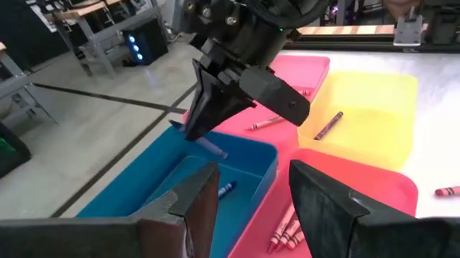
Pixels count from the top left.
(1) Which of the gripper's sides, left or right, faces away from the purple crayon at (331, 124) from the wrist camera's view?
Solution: Left
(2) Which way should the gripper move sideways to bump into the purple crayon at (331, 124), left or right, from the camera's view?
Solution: Right
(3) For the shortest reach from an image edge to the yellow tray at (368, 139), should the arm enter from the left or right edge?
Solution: Right
